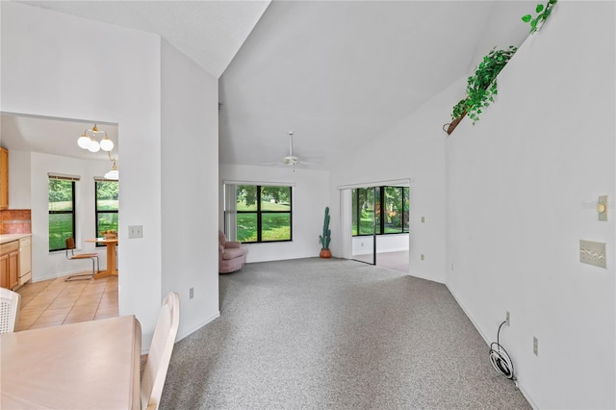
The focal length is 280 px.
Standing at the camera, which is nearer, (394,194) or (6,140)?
(6,140)

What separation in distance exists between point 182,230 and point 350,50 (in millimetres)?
3091

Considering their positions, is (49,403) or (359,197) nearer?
(49,403)

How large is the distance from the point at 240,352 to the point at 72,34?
3.03 meters

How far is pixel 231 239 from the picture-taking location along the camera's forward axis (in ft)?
20.6

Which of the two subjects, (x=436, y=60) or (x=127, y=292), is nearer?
(x=127, y=292)

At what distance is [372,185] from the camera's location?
610cm

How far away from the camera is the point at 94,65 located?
7.84ft

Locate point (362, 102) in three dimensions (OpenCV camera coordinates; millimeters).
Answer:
(927, -1748, 4828)

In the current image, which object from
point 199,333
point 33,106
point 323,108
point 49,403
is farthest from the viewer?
point 323,108

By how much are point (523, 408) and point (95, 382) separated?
2374mm

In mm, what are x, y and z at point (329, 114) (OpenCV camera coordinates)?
(384, -1612, 5020)

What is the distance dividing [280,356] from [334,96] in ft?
12.5

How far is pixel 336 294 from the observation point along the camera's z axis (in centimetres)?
421

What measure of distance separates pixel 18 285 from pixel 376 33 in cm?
634

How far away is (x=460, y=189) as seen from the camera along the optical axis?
3768 mm

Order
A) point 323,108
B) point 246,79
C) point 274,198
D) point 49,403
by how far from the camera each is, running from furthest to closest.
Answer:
1. point 274,198
2. point 323,108
3. point 246,79
4. point 49,403

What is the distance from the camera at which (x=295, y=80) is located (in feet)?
13.6

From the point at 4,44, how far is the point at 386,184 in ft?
17.7

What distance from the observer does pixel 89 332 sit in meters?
1.36

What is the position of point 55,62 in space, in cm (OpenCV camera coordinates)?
(-203, -115, 228)

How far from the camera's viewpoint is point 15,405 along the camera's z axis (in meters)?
0.86

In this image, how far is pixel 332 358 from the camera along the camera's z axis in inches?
95.3
